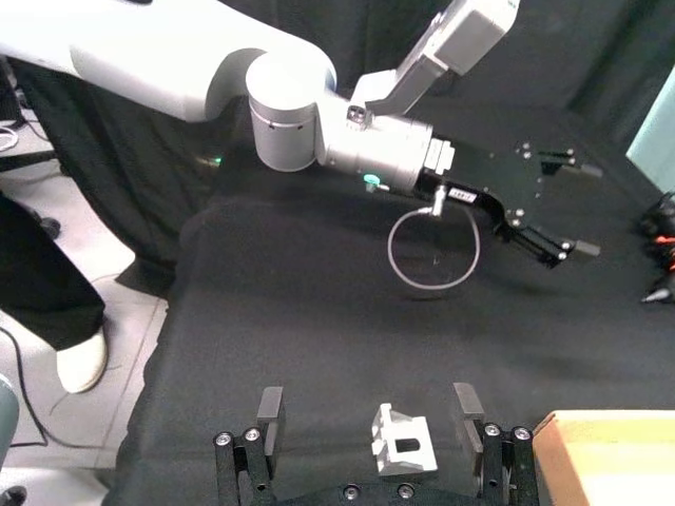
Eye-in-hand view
### How much greater is the camera distance to the point at (x=593, y=189) than to the point at (x=222, y=58), in cm?
23.3 cm

### Hey, which is nearer the camera, the point at (x=418, y=317) or the point at (x=17, y=446)?
the point at (x=418, y=317)

### What is the depth value of the point at (x=108, y=376), in cm?
103.4 cm

